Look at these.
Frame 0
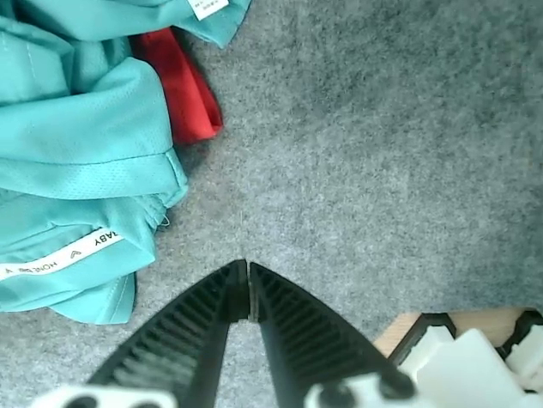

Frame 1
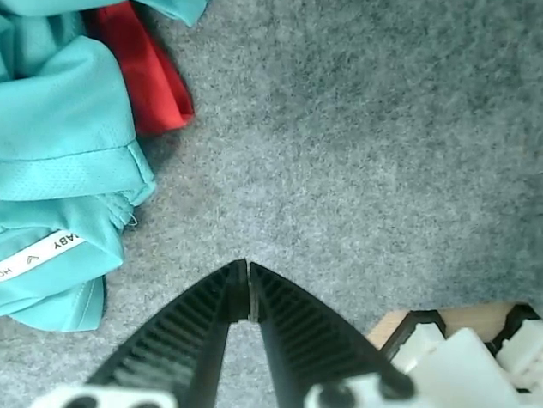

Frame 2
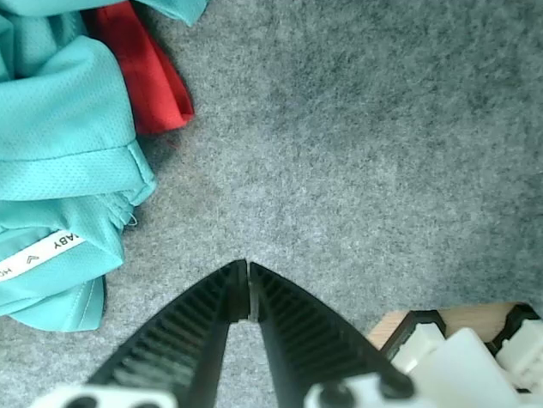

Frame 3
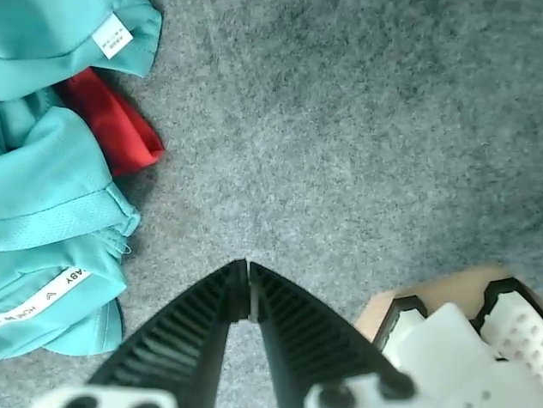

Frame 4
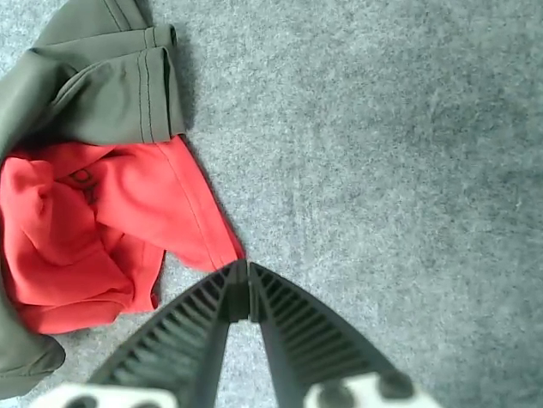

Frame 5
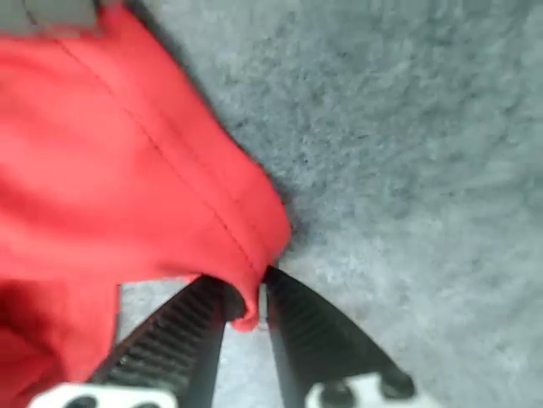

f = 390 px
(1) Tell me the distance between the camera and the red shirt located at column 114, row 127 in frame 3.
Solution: Around 18.3 centimetres.
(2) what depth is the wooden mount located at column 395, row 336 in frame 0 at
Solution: Somewhere near 22.4 centimetres.
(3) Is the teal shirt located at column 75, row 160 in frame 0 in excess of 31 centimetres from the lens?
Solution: no
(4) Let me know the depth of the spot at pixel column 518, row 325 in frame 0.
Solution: It's 22.0 centimetres away.
